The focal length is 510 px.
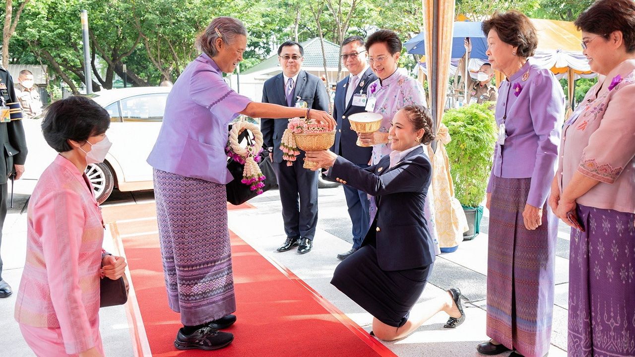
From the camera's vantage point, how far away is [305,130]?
238 centimetres

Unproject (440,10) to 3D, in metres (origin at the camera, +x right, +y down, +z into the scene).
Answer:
(1.01, -1.37, 4.16)

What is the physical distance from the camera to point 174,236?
8.98ft

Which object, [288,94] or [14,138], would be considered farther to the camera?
[288,94]

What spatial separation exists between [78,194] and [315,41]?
107 ft

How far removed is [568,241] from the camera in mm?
4891

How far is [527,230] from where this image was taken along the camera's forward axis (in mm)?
2525

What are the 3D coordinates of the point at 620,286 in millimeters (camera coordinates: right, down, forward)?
(1140, 408, 1922)

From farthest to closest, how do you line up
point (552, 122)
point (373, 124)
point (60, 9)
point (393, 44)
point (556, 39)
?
1. point (60, 9)
2. point (556, 39)
3. point (393, 44)
4. point (373, 124)
5. point (552, 122)

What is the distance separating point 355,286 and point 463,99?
12764 millimetres

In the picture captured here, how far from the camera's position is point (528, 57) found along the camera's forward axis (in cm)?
256

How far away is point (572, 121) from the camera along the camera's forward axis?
211 centimetres

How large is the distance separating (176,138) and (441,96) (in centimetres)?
250

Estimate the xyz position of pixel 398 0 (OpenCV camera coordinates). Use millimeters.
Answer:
(2929, -6463, 18547)

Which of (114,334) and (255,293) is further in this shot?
(255,293)

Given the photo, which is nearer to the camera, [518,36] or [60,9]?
[518,36]

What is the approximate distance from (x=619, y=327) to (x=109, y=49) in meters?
22.7

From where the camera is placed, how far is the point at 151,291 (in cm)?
374

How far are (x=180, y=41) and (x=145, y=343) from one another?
1777cm

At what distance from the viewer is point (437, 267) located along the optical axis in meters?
4.25

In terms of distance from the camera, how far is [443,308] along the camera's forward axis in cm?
304

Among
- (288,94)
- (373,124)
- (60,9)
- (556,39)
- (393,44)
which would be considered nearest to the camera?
(373,124)

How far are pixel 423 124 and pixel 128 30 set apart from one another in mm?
18824
